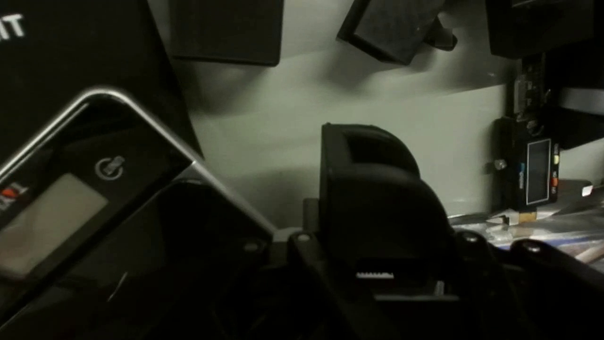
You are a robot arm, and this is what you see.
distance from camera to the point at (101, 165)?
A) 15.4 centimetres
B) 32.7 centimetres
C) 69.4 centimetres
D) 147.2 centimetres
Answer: A)
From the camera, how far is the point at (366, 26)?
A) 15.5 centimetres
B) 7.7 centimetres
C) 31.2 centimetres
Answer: A)
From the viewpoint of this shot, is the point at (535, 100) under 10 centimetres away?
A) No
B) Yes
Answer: A)
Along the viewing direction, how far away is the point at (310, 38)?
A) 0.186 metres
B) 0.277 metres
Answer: A)
